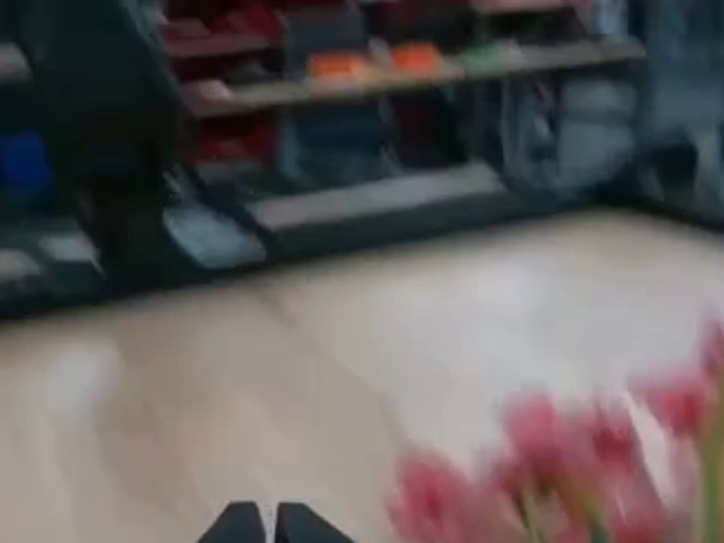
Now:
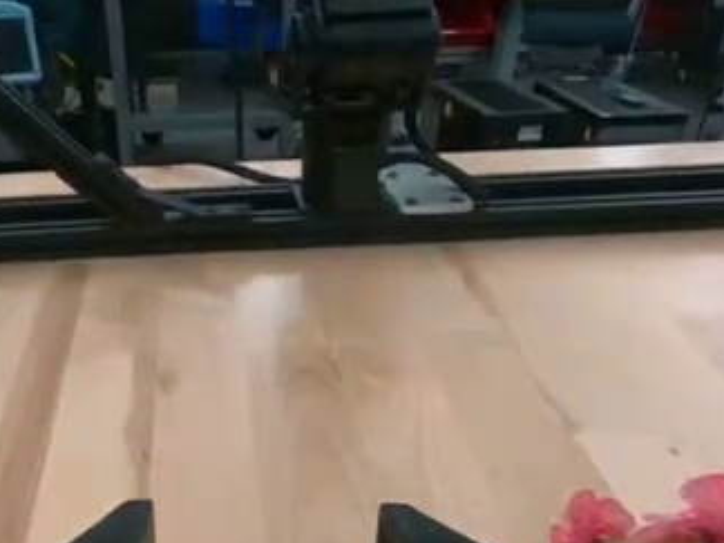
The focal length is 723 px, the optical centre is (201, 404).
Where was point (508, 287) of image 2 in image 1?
[311, 307]
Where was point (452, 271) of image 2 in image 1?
[255, 303]
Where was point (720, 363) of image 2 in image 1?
[512, 335]
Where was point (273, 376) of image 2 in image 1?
[87, 426]
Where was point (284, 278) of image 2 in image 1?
[88, 335]
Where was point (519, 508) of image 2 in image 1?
[356, 495]
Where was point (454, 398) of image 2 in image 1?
[275, 411]
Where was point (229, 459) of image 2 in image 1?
[43, 514]
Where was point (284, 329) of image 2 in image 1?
[95, 382]
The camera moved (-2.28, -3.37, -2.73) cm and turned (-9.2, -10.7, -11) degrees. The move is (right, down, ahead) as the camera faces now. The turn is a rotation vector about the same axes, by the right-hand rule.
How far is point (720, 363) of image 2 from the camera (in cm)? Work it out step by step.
Match in image 1: (512, 335)
Lens distortion: small
With the camera's turn undone = (512, 335) rotated by (9.2, 10.7, 11) degrees = (719, 285)
Disparity in y = 285 - 363 = -78 px
Pixels from centre = 285 - 404 = -119 px
Depth = (focal length * move down - pixels from centre * move ahead) / disparity = (723 * (-3.37) - (-119) * (-2.73)) / (-78) = (-2436.51 - 324.87) / (-78) = -2761.38 / (-78) = 35.4 cm
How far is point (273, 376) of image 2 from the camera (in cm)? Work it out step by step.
Match in image 1: (87, 426)
Lens distortion: small
With the camera's turn undone = (87, 426) rotated by (9.2, 10.7, 11) degrees = (231, 301)
Disparity in y = 301 - 376 = -75 px
Pixels from centre = 301 - 404 = -103 px
Depth = (focal length * move down - pixels from centre * move ahead) / disparity = (723 * (-3.37) - (-103) * (-2.73)) / (-75) = (-2436.51 - 281.19) / (-75) = -2717.7 / (-75) = 36.2 cm
